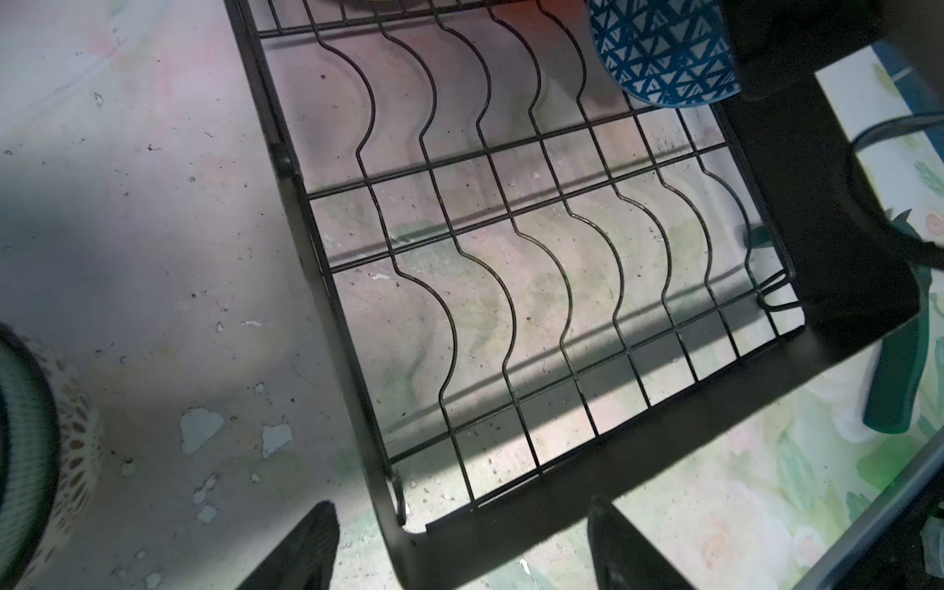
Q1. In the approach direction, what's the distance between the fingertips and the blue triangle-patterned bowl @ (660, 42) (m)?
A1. 0.178 meters

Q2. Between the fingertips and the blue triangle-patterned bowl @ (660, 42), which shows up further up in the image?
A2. The blue triangle-patterned bowl @ (660, 42)

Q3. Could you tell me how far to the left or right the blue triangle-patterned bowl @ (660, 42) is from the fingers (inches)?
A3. Right 4.7 inches

